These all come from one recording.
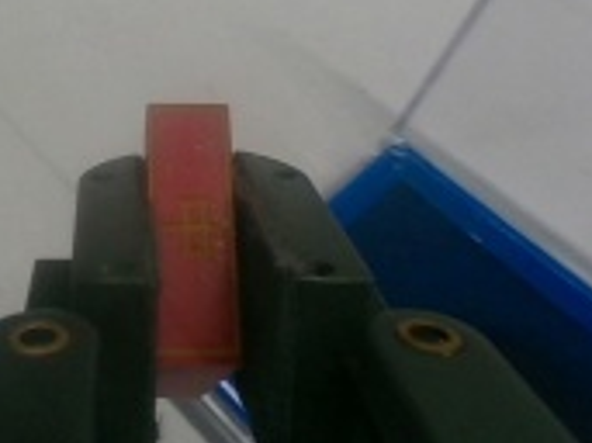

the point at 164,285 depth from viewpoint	9.0 centimetres.
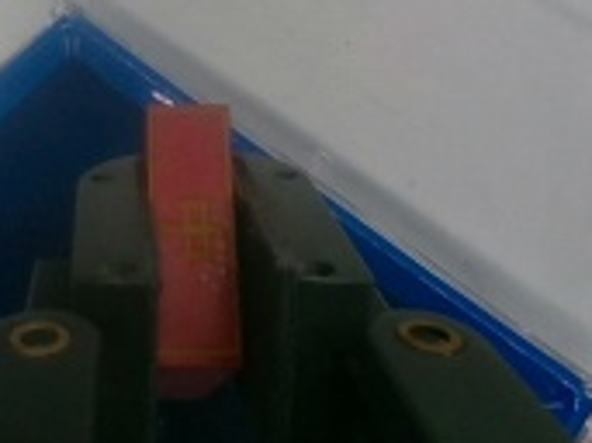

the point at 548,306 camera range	18.0 centimetres.
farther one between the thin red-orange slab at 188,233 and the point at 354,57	The point at 354,57.
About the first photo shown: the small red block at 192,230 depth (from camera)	9.4 centimetres.
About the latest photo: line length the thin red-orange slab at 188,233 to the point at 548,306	11.1 centimetres.
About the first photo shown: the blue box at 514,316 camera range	19.2 centimetres.
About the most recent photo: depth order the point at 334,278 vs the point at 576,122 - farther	The point at 576,122.
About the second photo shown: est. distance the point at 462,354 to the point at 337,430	1.6 centimetres.
